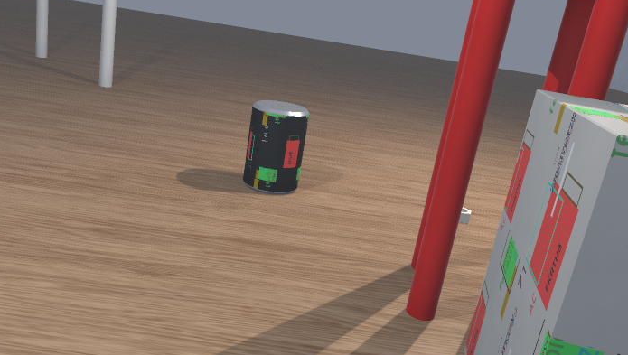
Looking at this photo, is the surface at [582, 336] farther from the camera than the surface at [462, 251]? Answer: no
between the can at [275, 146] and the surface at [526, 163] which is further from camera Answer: the can at [275, 146]
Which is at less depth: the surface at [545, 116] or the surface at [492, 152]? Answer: the surface at [545, 116]
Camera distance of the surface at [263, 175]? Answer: 68.2 cm
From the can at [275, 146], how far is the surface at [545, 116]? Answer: 39.3 cm
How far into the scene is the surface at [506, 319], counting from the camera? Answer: 31.4 cm
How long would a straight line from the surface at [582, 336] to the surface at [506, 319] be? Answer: 8.5 cm
